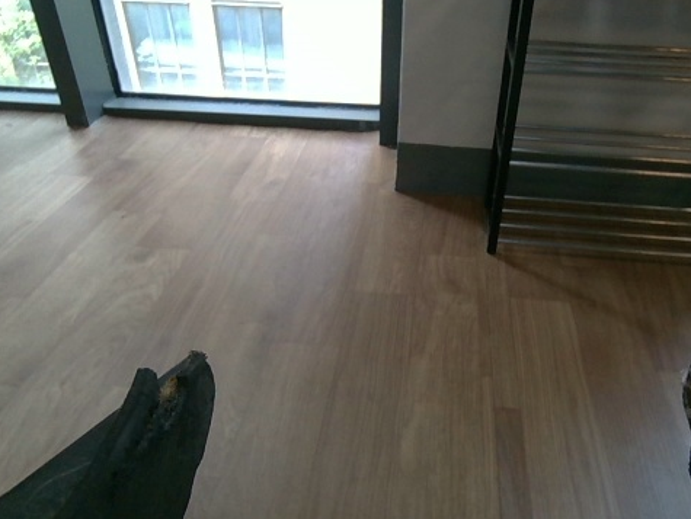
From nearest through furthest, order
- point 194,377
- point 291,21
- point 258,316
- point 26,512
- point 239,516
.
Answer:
point 26,512 → point 194,377 → point 239,516 → point 258,316 → point 291,21

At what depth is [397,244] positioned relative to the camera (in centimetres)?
105.3

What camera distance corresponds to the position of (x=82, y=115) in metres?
1.59

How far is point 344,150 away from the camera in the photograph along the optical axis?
141.8cm

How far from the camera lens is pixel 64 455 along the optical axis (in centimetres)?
7.5

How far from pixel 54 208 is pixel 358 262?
25.85 inches

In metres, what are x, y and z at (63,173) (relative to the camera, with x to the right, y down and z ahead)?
(-0.637, -0.195, 1.359)

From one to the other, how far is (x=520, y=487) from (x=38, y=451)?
55.9cm

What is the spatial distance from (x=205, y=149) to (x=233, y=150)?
0.222 feet

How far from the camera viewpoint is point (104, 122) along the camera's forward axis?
162.0 cm

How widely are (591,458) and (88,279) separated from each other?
2.687ft

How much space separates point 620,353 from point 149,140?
1221 millimetres

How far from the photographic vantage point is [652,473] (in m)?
0.64

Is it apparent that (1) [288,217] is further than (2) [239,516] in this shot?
Yes

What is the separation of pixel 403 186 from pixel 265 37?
66.1cm

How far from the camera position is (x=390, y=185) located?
4.124 feet

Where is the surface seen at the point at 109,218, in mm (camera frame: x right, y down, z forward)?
(-462, -81, 1179)

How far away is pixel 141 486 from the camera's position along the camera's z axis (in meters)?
0.08

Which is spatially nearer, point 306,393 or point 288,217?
point 306,393

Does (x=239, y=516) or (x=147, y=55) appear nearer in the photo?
(x=239, y=516)

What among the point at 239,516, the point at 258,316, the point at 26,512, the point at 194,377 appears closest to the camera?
the point at 26,512

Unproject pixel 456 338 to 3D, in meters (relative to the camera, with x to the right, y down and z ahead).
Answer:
(0.161, 0.114, 0.837)

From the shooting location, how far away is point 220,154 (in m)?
1.42
